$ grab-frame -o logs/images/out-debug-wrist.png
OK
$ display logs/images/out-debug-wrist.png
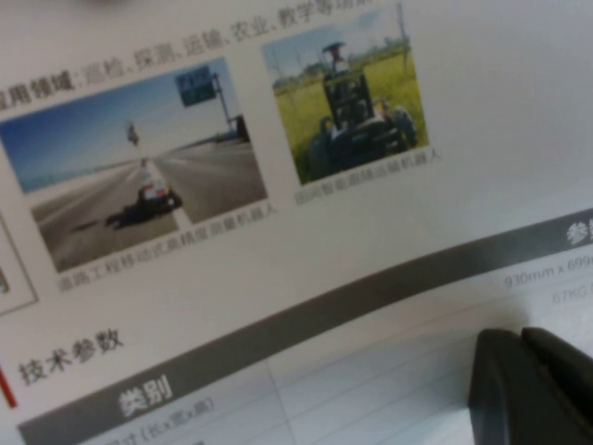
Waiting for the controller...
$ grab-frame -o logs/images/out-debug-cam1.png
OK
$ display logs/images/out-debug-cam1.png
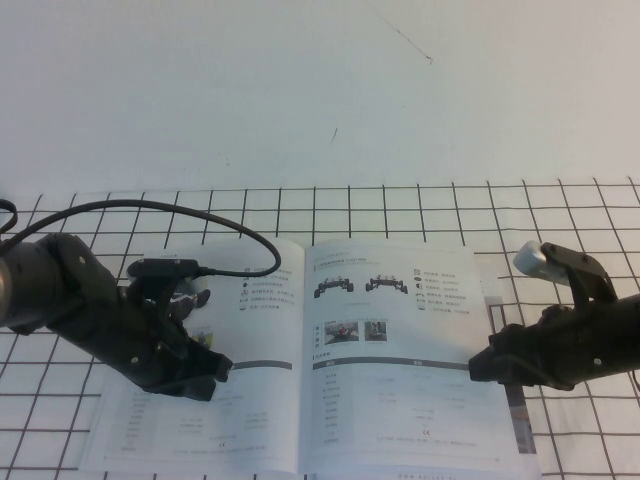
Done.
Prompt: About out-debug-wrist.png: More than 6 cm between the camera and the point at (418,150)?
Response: Yes.

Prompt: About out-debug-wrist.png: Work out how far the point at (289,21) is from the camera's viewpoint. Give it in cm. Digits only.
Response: 10.1

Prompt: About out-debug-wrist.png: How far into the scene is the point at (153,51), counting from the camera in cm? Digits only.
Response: 9.6

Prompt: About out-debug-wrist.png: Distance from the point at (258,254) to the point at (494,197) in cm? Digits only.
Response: 5.5

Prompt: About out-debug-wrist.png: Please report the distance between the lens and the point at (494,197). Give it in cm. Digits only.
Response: 12.4

